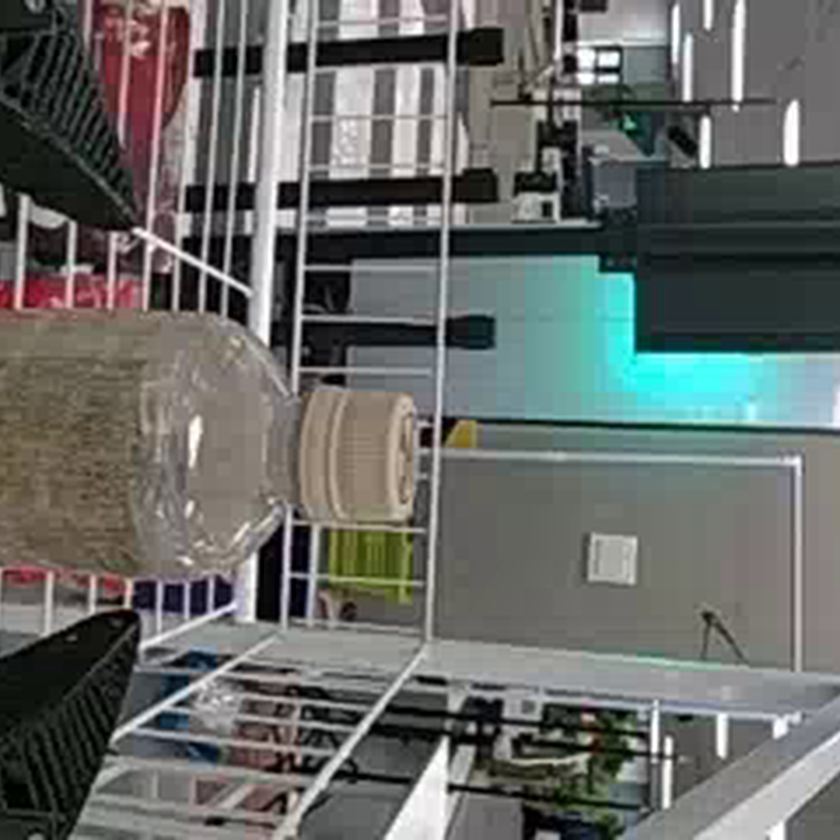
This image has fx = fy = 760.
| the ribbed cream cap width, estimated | 2.6 cm |
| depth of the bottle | 15.2 cm |
